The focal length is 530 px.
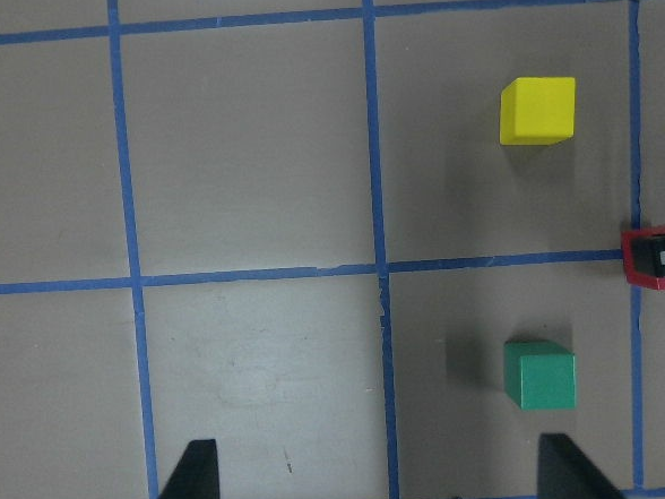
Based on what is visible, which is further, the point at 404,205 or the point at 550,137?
the point at 404,205

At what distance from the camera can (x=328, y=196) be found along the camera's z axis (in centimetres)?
49.9

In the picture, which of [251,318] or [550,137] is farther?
[251,318]

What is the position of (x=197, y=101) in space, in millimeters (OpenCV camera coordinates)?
(-125, -137, 493)

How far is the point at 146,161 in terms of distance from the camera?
1.643 ft

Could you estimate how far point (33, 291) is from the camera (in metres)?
0.517

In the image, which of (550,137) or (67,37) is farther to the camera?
(67,37)

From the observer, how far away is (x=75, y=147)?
1.645 feet

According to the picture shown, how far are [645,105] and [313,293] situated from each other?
35.1 cm

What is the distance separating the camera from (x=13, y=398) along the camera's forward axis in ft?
1.734

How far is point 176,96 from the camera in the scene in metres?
0.493

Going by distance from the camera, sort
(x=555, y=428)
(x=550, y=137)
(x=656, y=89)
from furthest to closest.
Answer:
(x=555, y=428)
(x=656, y=89)
(x=550, y=137)

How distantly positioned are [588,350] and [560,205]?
143mm

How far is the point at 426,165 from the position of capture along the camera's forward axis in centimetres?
49.3

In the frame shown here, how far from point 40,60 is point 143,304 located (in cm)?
24.5

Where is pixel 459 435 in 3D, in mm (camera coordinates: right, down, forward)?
(126, 183, 517)

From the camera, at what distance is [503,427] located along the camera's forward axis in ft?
1.690

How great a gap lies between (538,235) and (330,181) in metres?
0.203

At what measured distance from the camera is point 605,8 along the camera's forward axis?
47.2cm

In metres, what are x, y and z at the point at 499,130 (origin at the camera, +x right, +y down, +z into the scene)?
(0.154, -0.110, 0.488)

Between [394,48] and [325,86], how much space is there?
0.234ft

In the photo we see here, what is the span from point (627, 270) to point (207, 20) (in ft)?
1.473

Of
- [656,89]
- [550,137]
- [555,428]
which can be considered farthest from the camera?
[555,428]
